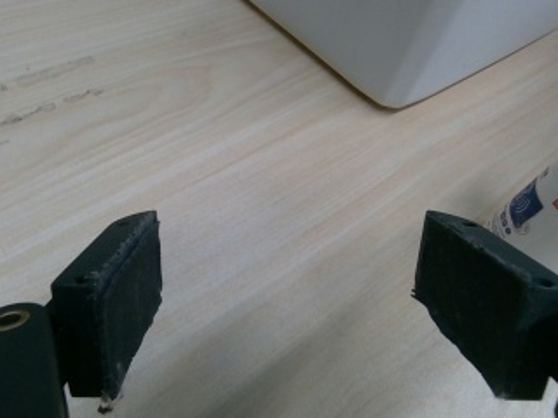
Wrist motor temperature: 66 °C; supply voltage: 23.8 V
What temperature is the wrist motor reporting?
The wrist motor is reporting 66 °C.

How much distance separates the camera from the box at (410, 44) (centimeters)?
16.8 cm.

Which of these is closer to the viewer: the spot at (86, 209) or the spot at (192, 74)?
The spot at (86, 209).

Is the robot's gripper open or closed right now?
Open

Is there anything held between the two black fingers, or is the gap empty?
The gap is empty

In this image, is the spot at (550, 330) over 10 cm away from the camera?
No.

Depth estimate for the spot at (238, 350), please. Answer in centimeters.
12.7 cm.

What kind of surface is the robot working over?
A pale wood-grain tabletop

